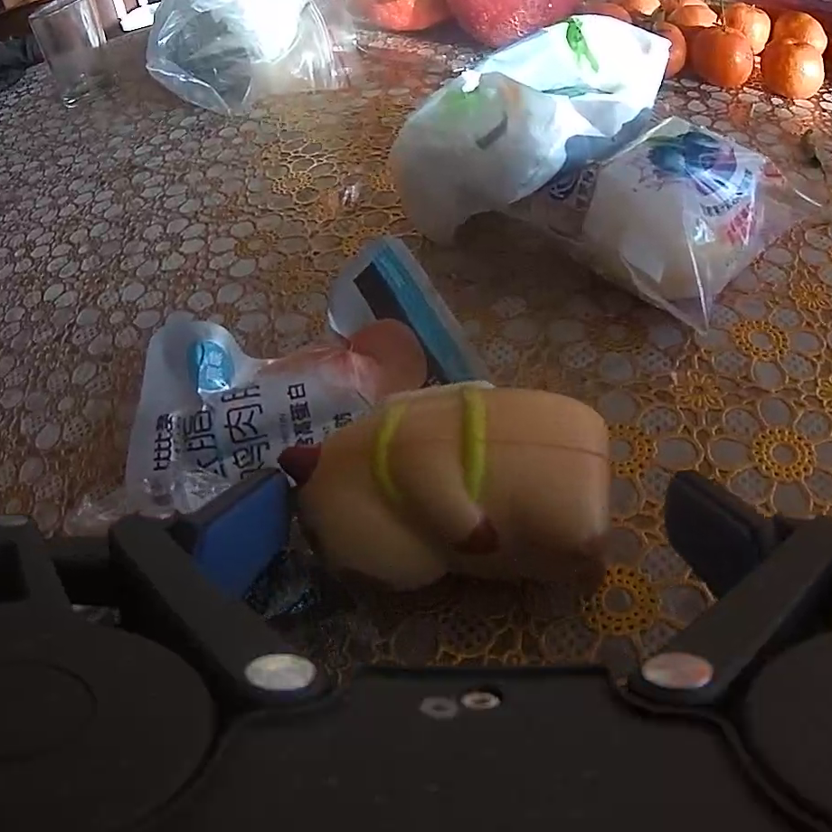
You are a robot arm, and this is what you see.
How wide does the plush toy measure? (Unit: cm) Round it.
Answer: About 4 cm.
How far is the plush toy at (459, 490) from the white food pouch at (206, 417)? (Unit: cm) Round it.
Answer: About 10 cm.
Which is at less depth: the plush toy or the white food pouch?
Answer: The plush toy.
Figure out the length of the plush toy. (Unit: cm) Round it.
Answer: About 6 cm.
